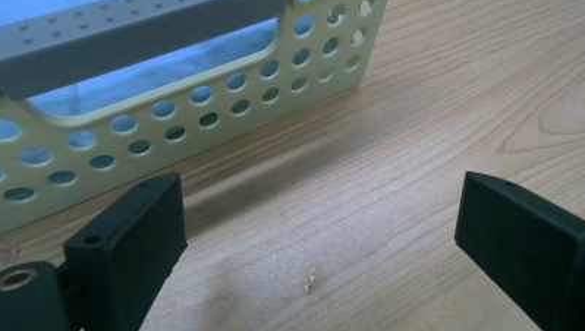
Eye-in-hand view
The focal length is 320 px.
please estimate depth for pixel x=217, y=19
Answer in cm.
Maybe 8.7 cm.

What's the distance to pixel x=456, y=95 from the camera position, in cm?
It's about 17.8 cm away.

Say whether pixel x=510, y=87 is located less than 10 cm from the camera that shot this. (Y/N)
N.

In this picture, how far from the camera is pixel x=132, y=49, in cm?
Approximately 8.1 cm.

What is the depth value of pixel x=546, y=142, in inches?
6.4 in.

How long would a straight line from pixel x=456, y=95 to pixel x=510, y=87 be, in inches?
Around 1.3 in.

